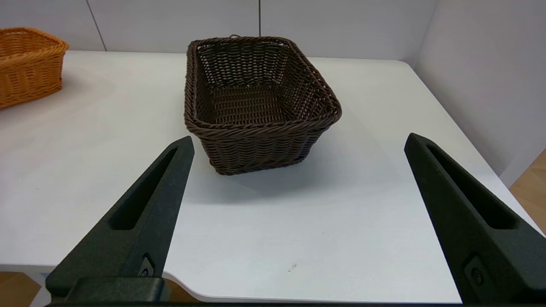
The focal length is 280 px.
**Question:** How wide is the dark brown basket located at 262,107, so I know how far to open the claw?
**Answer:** Approx. 0.199 meters

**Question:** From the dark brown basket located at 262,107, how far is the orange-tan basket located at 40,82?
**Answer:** Approx. 0.439 meters

